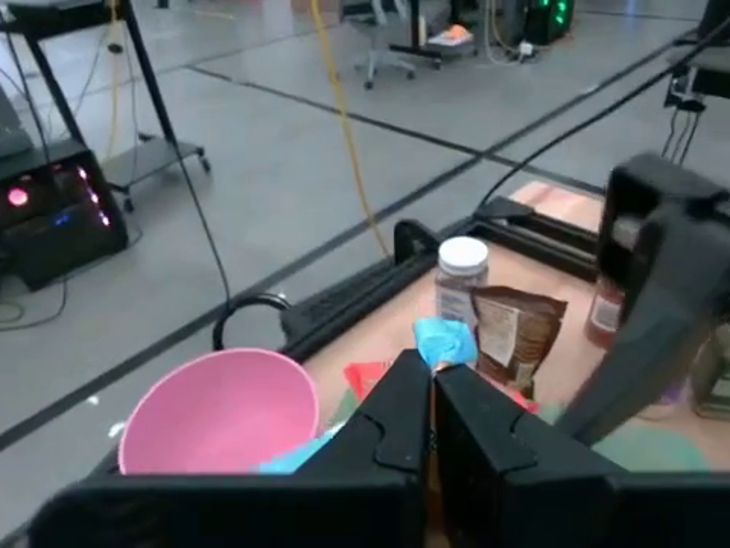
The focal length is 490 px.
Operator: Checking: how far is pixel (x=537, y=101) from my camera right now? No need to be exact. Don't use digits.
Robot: Three hundred forty-two centimetres
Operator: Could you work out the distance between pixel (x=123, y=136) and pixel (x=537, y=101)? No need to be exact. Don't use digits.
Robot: Two hundred seventy-nine centimetres
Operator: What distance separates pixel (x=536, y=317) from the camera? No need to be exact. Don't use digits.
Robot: Thirty-nine centimetres
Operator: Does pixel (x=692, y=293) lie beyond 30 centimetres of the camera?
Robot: No
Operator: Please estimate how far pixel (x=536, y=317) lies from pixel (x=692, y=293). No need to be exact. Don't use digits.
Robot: Twenty-six centimetres
